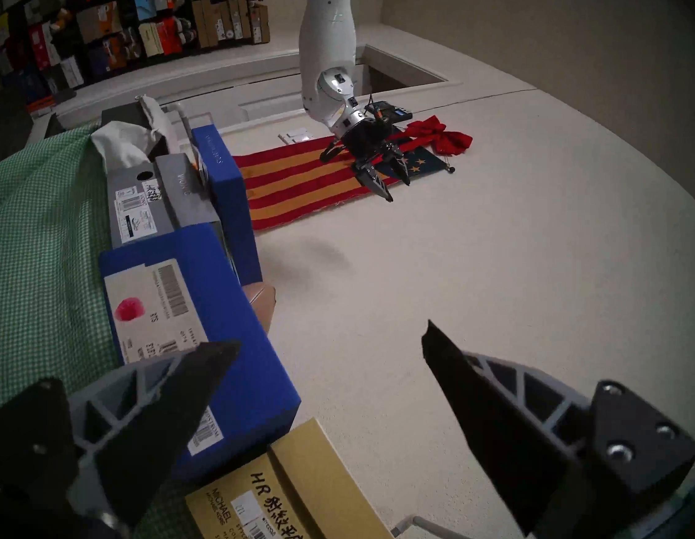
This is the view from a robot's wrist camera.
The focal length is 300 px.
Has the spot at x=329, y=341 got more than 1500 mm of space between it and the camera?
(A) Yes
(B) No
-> (B) No
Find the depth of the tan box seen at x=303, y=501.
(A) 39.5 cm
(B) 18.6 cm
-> (B) 18.6 cm
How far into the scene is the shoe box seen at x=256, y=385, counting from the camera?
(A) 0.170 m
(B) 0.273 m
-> (A) 0.170 m
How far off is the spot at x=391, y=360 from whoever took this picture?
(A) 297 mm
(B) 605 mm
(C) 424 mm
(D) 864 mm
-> (B) 605 mm
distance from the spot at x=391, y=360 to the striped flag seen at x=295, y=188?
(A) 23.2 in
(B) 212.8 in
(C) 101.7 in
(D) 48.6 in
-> (A) 23.2 in
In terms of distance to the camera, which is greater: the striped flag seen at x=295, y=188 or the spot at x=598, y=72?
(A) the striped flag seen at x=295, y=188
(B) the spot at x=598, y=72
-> (B) the spot at x=598, y=72
